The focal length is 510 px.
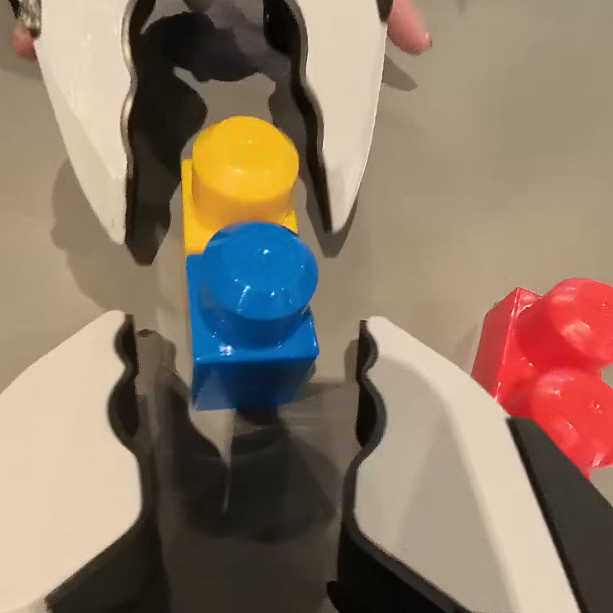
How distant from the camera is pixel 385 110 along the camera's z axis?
23.8 centimetres

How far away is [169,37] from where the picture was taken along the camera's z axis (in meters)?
0.232

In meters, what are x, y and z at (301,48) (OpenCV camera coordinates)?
(-0.003, -0.069, 0.148)

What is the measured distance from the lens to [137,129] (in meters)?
0.202

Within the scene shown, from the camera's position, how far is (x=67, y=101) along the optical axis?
0.135 meters

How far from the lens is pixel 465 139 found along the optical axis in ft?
0.786

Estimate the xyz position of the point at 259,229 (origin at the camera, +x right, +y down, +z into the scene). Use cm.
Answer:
(-1.2, -1.7, 11.7)

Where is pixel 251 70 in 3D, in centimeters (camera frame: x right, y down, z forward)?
(-2.6, -10.1, 23.3)

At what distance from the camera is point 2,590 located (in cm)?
5.5

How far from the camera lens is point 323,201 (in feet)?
0.526

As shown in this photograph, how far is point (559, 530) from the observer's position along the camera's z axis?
0.072 metres

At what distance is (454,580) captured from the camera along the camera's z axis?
2.48 inches
